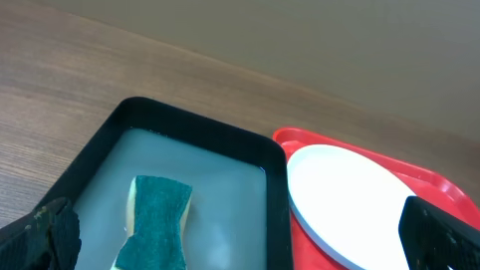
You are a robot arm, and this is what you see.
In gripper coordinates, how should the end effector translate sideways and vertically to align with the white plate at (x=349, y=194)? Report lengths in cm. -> 13.5 centimeters right, 20.6 centimeters down
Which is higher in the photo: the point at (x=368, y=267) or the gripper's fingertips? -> the gripper's fingertips
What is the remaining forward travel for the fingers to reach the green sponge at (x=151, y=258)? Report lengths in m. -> 0.080 meters
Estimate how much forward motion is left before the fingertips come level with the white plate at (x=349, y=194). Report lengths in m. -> 0.234 meters
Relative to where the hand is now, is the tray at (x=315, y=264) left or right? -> right
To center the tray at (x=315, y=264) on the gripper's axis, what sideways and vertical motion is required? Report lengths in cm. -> 7.0 centimeters right, 19.3 centimeters down
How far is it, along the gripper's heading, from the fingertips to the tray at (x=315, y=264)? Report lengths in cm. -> 12.8 centimeters
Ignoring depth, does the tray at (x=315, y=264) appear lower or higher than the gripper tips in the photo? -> lower
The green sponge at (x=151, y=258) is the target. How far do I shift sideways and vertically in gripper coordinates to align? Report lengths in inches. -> 2.3 inches left, 4.8 inches down
